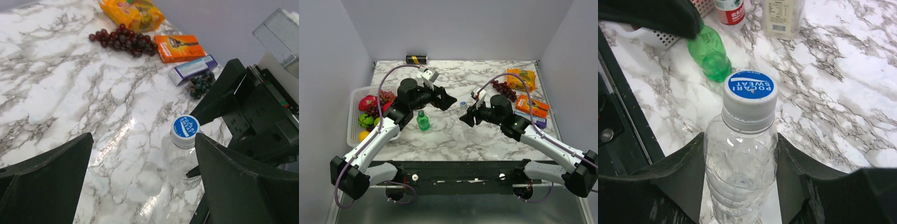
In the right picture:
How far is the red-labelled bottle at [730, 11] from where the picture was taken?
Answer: 382mm.
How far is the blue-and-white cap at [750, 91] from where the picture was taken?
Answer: 92mm.
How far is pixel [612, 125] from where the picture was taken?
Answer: 402mm.
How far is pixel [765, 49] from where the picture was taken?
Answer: 412mm.
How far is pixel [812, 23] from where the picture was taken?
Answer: 417mm.
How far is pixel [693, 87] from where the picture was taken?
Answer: 408mm.
